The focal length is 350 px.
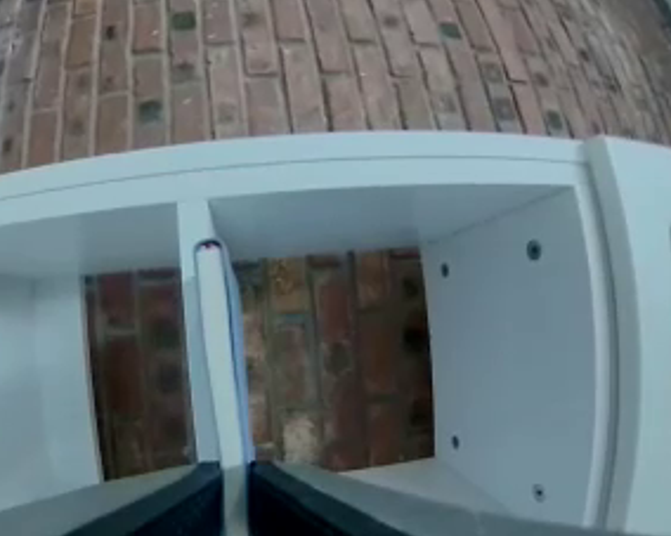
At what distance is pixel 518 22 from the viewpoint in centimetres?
65.6

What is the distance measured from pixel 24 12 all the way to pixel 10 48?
9.0 centimetres

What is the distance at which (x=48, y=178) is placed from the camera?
0.145 metres

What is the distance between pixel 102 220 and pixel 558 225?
287 millimetres

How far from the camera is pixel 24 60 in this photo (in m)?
0.424

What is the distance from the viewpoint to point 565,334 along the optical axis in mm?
237

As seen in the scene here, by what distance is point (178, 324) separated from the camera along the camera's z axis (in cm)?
43.5

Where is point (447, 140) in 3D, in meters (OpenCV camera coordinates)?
(0.064, -0.071, 0.200)

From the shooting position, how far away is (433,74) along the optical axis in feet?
1.901

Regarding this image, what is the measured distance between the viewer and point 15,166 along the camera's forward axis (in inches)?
15.85

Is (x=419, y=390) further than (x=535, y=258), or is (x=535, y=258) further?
(x=419, y=390)

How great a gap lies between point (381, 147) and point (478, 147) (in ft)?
0.197

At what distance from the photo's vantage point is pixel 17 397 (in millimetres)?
262

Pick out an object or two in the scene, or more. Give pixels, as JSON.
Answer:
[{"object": "book", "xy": [220, 378]}]

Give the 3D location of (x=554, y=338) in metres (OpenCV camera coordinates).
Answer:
(0.158, 0.048, 0.248)

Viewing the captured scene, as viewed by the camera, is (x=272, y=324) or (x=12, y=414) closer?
(x=12, y=414)

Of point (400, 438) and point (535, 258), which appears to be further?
point (400, 438)

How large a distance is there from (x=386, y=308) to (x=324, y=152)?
0.347 meters
